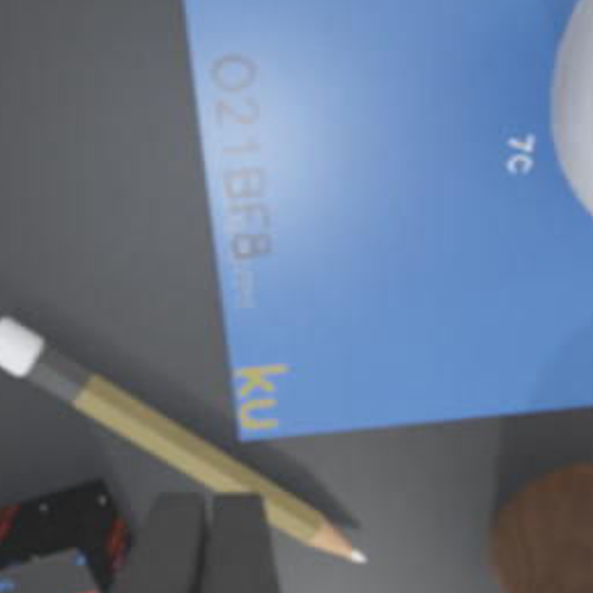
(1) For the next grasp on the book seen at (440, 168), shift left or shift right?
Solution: right
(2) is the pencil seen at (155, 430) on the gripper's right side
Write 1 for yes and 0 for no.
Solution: 0
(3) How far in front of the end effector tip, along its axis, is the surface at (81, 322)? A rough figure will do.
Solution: 0.07 m
